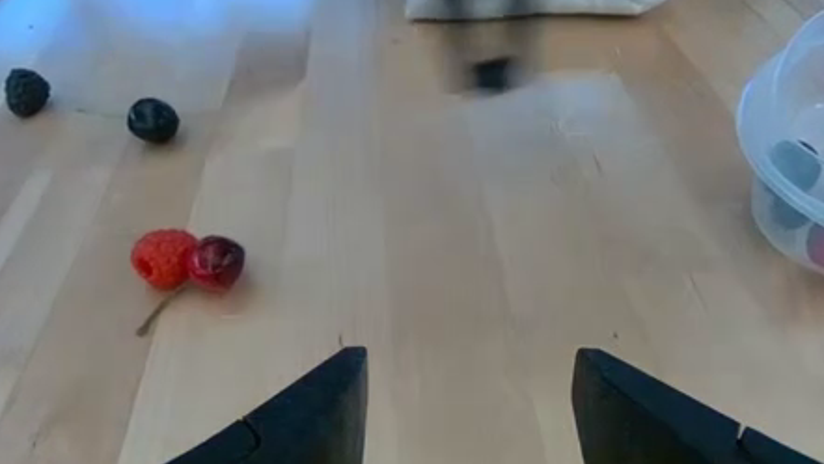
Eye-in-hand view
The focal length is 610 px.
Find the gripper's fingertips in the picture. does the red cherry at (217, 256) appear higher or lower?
Higher
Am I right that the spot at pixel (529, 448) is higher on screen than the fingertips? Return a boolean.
False
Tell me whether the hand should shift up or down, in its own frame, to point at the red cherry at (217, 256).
down
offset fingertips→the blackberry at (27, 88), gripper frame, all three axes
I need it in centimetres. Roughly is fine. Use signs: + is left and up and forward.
(+24, +4, +26)
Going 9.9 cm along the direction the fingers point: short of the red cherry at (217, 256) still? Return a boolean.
True
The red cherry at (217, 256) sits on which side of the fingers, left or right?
left
